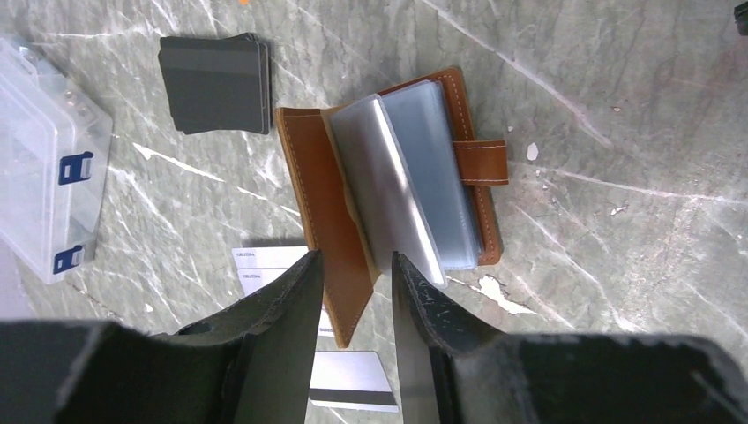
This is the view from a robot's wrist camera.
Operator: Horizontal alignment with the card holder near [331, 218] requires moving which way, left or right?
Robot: Left.
